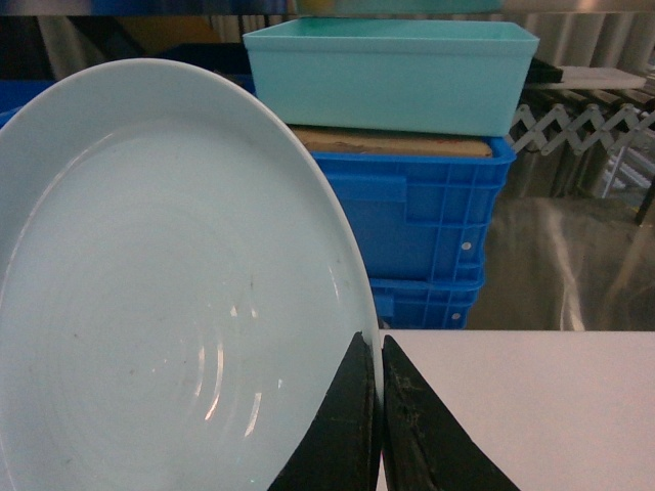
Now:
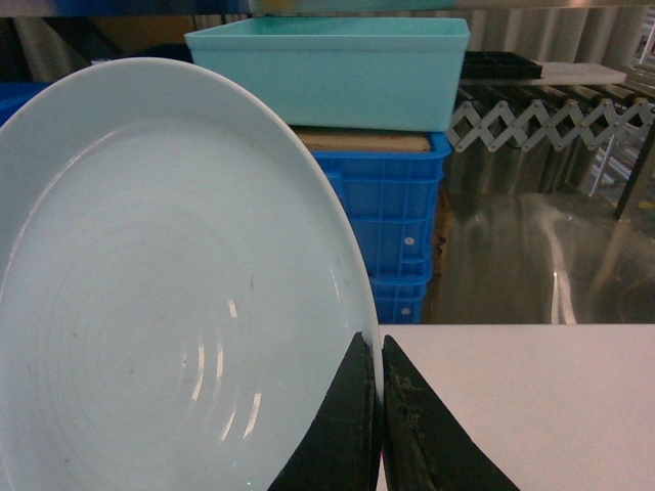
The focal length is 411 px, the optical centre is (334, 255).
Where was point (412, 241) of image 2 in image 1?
[469, 246]
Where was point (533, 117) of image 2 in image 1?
[554, 121]
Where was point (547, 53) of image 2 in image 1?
[563, 57]
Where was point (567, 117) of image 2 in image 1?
[588, 121]
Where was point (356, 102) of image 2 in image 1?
[415, 106]
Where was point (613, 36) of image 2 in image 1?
[629, 41]
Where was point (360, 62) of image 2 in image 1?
[423, 66]
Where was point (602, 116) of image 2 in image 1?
[622, 120]
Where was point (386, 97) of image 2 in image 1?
[447, 101]
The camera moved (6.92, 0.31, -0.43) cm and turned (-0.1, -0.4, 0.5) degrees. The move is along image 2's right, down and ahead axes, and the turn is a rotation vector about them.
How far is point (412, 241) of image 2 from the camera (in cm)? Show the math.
Same point in image 1: (469, 246)
Lens distortion: small
Without the rotation = (469, 246) rotated by (0.1, 0.4, -0.5) degrees = (472, 244)
Disparity in x = 472 − 412 = 60 px
Pixels from centre = 472 − 334 = 138 px
Depth = (focal length × move right − pixels from centre × move ahead) / disparity = (411 × 6.92 − 138 × (-0.43)) / 60 = (2844.12 − (-59.34)) / 60 = 2903.46 / 60 = 48.4 cm
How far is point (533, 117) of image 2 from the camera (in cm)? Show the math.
Same point in image 1: (554, 121)
Lens distortion: small
Without the rotation = (554, 121) rotated by (0.1, 0.4, -0.5) degrees = (557, 118)
Disparity in x = 557 − 533 = 24 px
Pixels from centre = 557 − 334 = 223 px
Depth = (focal length × move right − pixels from centre × move ahead) / disparity = (411 × 6.92 − 223 × (-0.43)) / 24 = (2844.12 − (-95.89)) / 24 = 2940.01 / 24 = 122.5 cm
